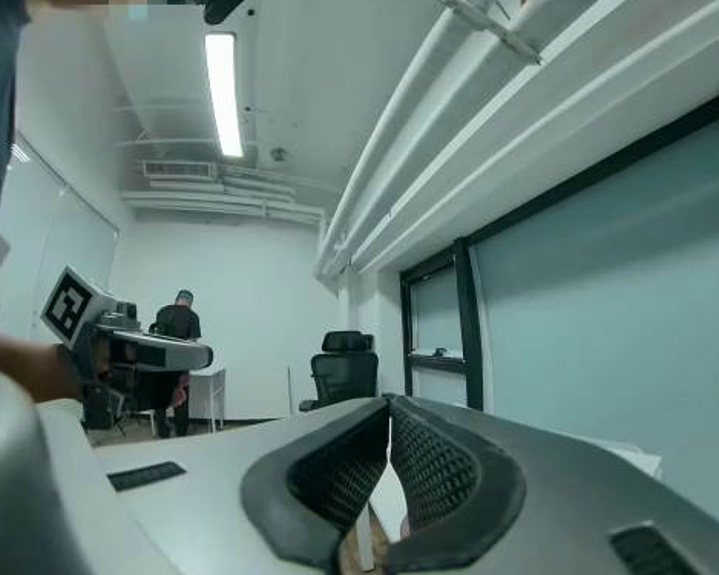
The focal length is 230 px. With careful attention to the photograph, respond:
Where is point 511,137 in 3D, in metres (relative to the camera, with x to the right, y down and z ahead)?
(0.689, -0.711, 0.822)

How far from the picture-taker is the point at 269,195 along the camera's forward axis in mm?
2814

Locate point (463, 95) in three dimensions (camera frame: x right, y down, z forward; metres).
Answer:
(0.386, -0.761, 0.692)

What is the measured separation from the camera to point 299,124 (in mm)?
2282

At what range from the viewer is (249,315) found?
2926mm

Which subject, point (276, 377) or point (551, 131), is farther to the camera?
point (276, 377)

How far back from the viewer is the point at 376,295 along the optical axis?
238.3 centimetres

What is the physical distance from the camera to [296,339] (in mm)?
3036

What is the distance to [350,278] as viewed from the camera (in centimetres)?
299.6

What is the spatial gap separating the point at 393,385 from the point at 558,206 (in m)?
2.01

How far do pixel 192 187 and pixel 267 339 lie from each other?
82.86 inches

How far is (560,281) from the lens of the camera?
2.932 ft

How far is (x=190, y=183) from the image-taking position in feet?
8.00

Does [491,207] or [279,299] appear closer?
[491,207]

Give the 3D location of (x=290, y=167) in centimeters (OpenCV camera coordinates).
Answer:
(-98.1, -162.8, 296.7)

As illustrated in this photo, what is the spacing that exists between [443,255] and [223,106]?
214.9 centimetres

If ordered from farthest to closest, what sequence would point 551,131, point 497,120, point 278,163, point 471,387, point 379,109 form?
point 278,163 > point 379,109 > point 471,387 > point 497,120 > point 551,131

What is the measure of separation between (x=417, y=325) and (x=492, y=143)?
1725 mm

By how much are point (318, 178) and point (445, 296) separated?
8.218ft

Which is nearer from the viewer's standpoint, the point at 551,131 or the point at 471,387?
the point at 551,131

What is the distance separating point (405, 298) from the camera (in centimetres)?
234.7

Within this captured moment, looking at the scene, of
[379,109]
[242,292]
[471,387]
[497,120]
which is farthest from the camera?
[242,292]

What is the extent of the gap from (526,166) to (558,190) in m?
0.30
